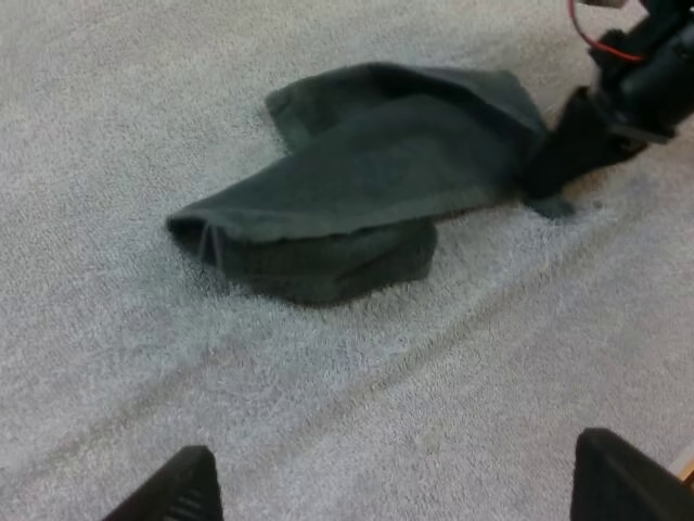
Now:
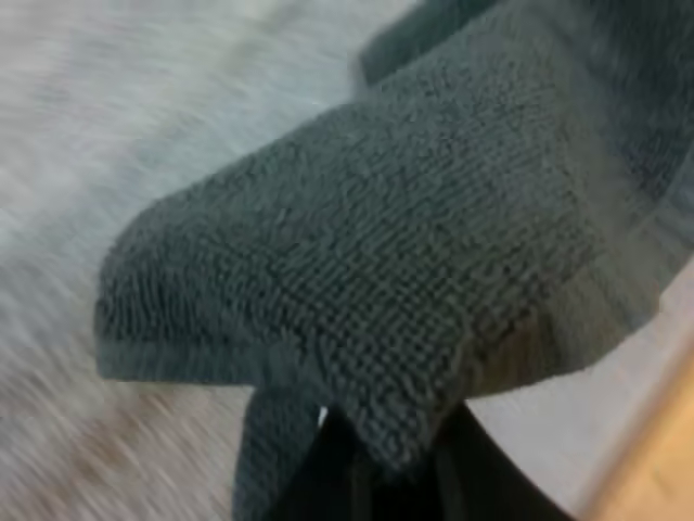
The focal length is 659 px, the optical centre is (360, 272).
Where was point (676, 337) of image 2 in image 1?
[672, 410]
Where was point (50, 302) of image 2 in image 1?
[258, 321]
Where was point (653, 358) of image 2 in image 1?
[655, 422]
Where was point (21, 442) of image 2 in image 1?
[229, 403]
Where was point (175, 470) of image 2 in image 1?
[321, 438]
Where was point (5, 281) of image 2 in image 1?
[234, 305]
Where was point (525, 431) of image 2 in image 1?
[560, 457]
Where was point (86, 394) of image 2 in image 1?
[272, 380]
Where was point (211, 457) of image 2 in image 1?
[345, 434]
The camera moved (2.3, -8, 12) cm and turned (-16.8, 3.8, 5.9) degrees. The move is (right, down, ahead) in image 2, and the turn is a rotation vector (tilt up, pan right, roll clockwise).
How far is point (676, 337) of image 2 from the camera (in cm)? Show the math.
Same point in image 1: (672, 410)
Lens distortion: small
Without the rotation = (672, 410) rotated by (16.8, -3.8, -5.9) degrees = (619, 185)
Disparity in y = 185 − 337 = -152 px
Pixels from centre = 185 − 272 = -87 px
Depth = (focal length × move down − pixels from centre × move ahead) / disparity = (659 × (-8) − (-87) × 12) / (-152) = (-5272 − (-1044)) / (-152) = -4228 / (-152) = 27.8 cm
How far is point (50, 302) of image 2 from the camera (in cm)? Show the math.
Same point in image 1: (258, 321)
Lens distortion: small
Without the rotation = (258, 321) rotated by (16.8, -3.8, -5.9) degrees = (206, 138)
Disparity in y = 138 − 302 = -164 px
Pixels from centre = 138 − 272 = -134 px
Depth = (focal length × move down − pixels from centre × move ahead) / disparity = (659 × (-8) − (-134) × 12) / (-164) = (-5272 − (-1608)) / (-164) = -3664 / (-164) = 22.3 cm
